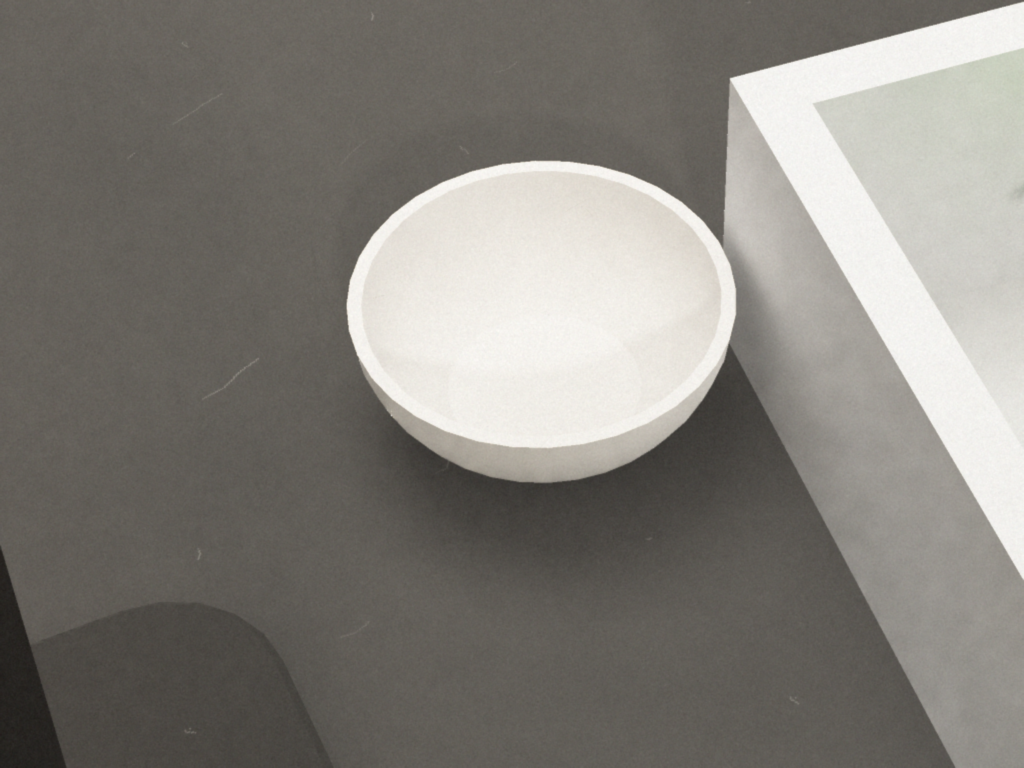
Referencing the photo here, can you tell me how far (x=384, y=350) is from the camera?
0.566 metres

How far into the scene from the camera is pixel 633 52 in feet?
2.138

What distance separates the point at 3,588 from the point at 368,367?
0.815 ft

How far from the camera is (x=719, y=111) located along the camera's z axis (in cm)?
63.7

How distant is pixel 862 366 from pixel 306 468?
131 millimetres

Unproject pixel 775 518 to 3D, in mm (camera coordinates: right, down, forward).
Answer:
(56, 28, 555)

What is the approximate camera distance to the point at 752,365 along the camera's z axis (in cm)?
57.5

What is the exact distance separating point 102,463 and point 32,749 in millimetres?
253

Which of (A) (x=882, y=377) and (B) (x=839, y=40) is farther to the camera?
(B) (x=839, y=40)

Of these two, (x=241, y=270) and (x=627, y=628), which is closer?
(x=627, y=628)

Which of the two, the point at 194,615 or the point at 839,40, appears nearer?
the point at 194,615

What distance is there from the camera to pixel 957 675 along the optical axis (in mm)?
498

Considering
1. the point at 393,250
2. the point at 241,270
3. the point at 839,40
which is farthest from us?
the point at 839,40

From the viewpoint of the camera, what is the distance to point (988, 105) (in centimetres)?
54.7

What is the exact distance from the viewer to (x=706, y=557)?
549mm

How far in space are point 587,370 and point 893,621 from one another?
0.308ft

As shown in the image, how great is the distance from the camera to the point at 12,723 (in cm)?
31.6

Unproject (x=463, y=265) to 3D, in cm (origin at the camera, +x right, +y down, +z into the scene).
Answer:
(-1.1, -2.6, 58.6)

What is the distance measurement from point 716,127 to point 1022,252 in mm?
86

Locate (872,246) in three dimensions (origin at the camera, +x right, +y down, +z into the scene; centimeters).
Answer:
(6.9, -2.6, 50.3)

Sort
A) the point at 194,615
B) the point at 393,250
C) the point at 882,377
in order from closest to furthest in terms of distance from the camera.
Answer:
the point at 882,377
the point at 194,615
the point at 393,250

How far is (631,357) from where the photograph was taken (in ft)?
1.905

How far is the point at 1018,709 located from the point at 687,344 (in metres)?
0.131
